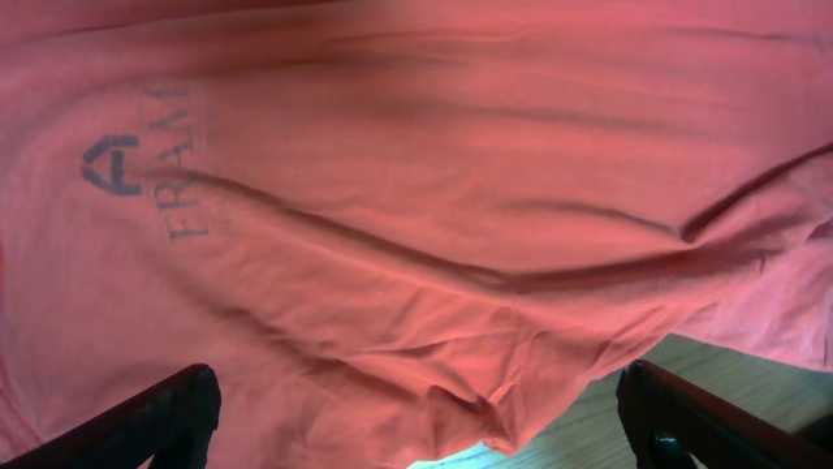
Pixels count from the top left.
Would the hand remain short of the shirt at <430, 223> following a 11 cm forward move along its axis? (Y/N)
Y
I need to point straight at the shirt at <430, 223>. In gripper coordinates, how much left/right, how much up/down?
0.7 cm to the right / 4.5 cm down
